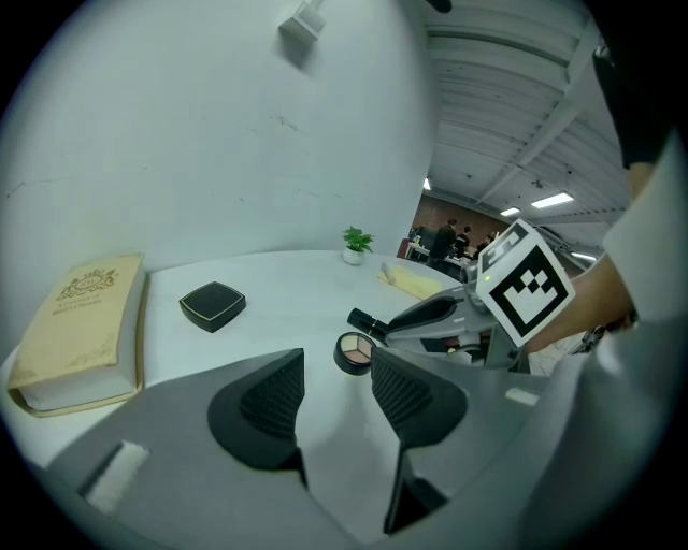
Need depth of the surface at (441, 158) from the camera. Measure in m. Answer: 2.990
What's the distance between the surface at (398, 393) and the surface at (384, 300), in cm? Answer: 25.9
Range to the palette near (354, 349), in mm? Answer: 172
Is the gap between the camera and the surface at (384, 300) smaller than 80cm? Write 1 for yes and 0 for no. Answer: 1
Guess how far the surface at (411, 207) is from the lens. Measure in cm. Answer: 158.0
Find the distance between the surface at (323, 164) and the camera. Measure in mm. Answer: 427
